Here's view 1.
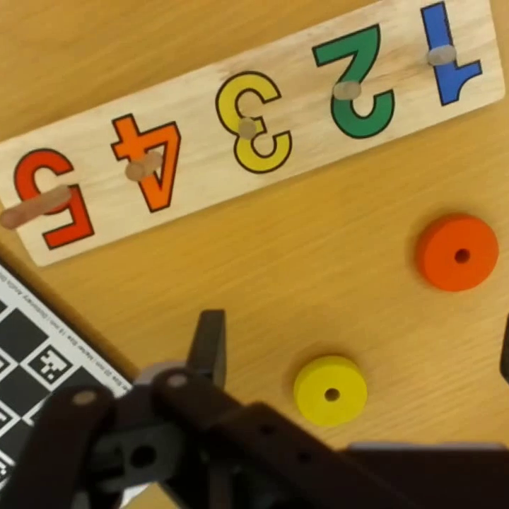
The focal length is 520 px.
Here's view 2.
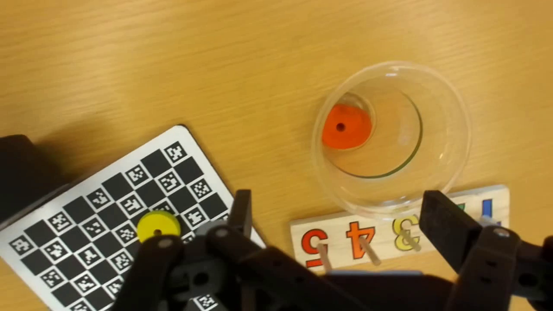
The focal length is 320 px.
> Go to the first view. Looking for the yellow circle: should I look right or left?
Right
